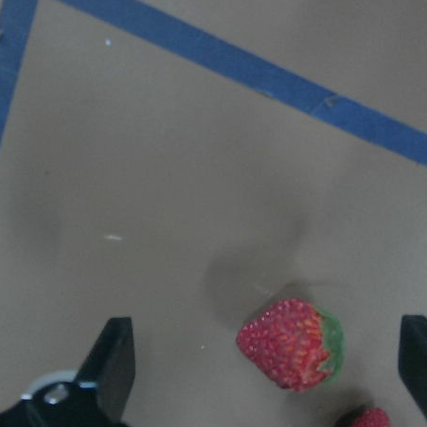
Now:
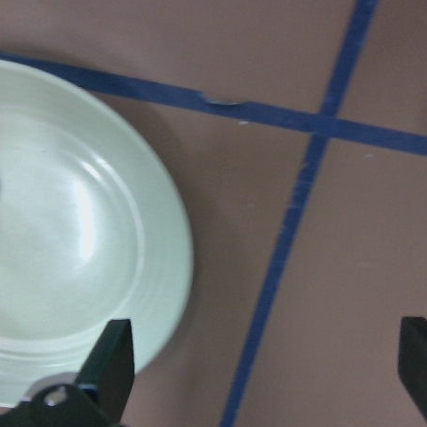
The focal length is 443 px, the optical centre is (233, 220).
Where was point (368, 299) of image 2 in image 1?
[113, 292]
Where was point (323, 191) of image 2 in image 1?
[34, 90]
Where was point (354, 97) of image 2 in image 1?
out of view
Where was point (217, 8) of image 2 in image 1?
out of view
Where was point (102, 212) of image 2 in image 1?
out of view
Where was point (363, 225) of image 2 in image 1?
[102, 166]
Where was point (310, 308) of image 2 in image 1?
[20, 288]
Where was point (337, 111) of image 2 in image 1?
out of view
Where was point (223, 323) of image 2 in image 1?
out of view
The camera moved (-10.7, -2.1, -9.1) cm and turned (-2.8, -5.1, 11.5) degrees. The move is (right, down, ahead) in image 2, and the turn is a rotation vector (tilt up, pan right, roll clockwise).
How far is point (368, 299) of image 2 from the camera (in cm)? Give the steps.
Match in image 1: (113, 292)
Lens distortion: small
Corrected for the turn = (113, 292) rotated by (2.8, 5.1, -11.5) degrees = (169, 287)
Shift in x = 169 - 368 = -199 px
Pixels from centre = 169 - 233 = -64 px
Depth = (focal length × move right - pixels from centre × move ahead) / shift = (443 × (-10.7) - (-64) × (-9.1)) / (-199) = (-4740.1 - 582.4) / (-199) = -5322.5 / (-199) = 26.7 cm
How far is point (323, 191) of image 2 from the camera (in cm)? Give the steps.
Match in image 1: (34, 90)
Lens distortion: small
Corrected for the turn = (34, 90) rotated by (2.8, 5.1, -11.5) degrees = (54, 109)
Shift in x = 54 - 323 = -269 px
Pixels from centre = 54 - 233 = -179 px
Depth = (focal length × move right - pixels from centre × move ahead) / shift = (443 × (-10.7) - (-179) × (-9.1)) / (-269) = (-4740.1 - 1628.9) / (-269) = -6369 / (-269) = 23.7 cm
